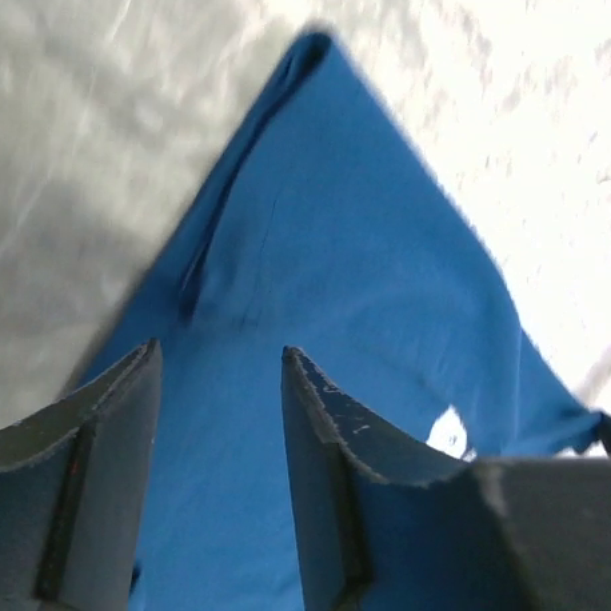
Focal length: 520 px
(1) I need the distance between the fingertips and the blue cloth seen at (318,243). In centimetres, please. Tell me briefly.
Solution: The blue cloth is 6.9 centimeters away.
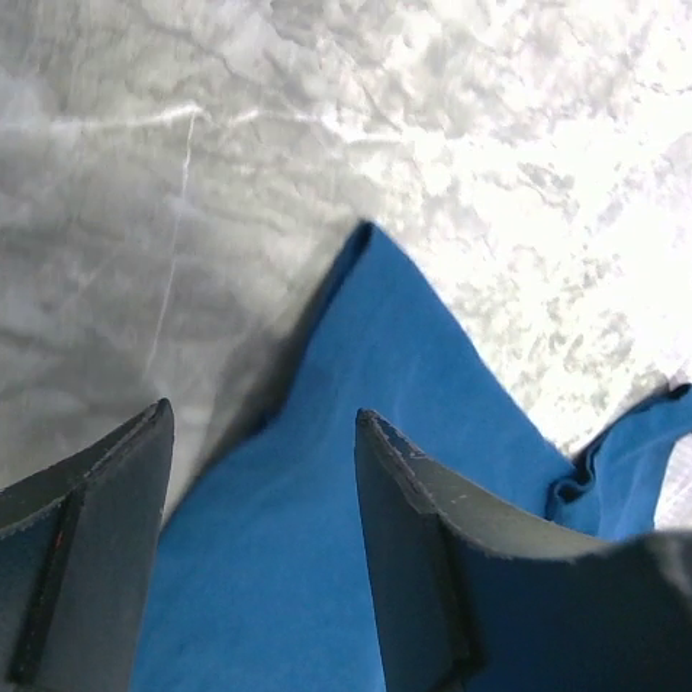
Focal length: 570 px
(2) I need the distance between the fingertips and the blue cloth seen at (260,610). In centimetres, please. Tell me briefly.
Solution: The blue cloth seen at (260,610) is 11.5 centimeters away.
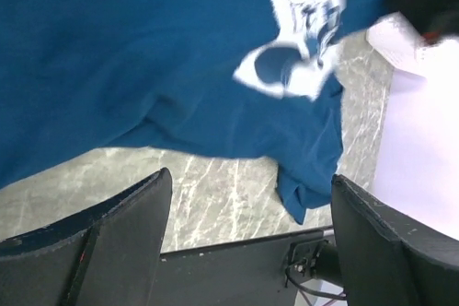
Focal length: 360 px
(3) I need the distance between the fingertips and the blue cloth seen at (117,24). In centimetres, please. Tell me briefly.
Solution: The blue cloth is 19.2 centimeters away.
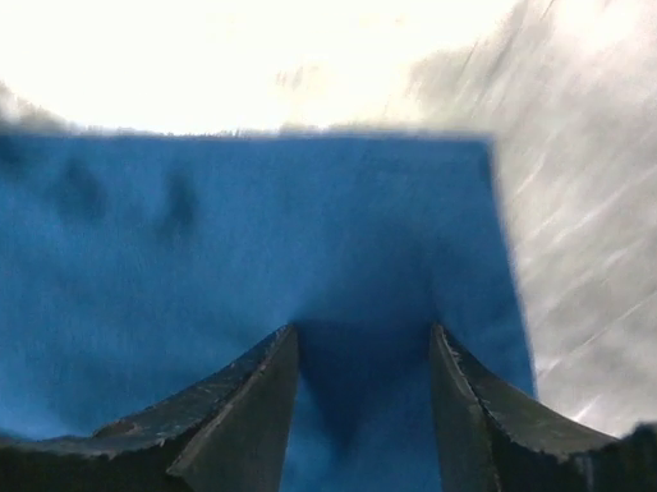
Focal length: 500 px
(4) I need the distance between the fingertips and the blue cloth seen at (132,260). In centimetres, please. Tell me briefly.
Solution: The blue cloth is 6.8 centimeters away.
